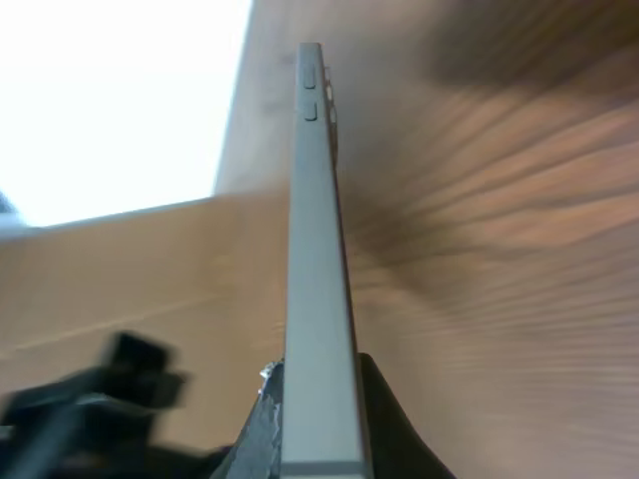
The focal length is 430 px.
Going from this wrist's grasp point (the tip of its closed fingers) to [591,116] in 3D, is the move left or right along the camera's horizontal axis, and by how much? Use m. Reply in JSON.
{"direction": "right", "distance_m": 0.101}

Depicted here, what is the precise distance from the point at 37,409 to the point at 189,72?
47.7cm

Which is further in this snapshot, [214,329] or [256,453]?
[214,329]

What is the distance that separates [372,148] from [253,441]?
0.821 ft

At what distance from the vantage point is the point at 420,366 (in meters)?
0.294

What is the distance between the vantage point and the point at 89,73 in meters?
0.510

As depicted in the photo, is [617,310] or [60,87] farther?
[60,87]

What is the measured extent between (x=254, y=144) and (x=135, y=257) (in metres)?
0.491

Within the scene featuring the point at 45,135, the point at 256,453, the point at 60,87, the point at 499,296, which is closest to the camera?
the point at 256,453

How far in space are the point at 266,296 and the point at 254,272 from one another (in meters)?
0.054

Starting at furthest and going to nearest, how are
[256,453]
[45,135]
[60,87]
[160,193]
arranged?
[160,193] > [45,135] > [60,87] > [256,453]

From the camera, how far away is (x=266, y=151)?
488mm

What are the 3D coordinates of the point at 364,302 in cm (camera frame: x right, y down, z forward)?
(3.6, 5.1, 35.0)

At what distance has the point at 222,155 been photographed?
0.689 meters

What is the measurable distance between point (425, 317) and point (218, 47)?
16.62 inches

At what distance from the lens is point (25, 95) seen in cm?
51.5

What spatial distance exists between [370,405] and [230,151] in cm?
60.4

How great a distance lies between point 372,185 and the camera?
0.990 ft

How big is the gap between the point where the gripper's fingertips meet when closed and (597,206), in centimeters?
13.4

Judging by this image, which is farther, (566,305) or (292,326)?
(566,305)

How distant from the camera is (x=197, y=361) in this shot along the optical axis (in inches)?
34.43

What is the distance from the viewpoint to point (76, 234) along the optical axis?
851 mm

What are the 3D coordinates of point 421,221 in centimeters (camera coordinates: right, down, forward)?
(6.1, -1.1, 26.1)

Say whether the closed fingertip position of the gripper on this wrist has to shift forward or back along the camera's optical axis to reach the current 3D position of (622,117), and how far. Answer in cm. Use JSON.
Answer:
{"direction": "forward", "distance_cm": 5.3}

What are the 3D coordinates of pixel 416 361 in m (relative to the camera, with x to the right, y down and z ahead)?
(0.066, 0.083, 0.298)

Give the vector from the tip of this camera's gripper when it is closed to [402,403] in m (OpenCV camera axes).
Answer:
(0.065, 0.089, 0.230)

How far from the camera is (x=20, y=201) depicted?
2.512 ft
